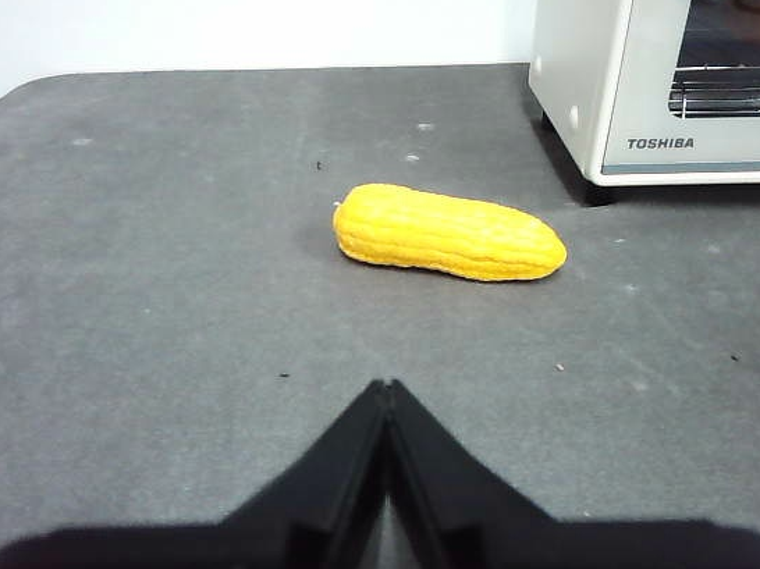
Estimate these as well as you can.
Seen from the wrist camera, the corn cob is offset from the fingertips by 0.035 m right.
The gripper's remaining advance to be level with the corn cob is 0.233 m.
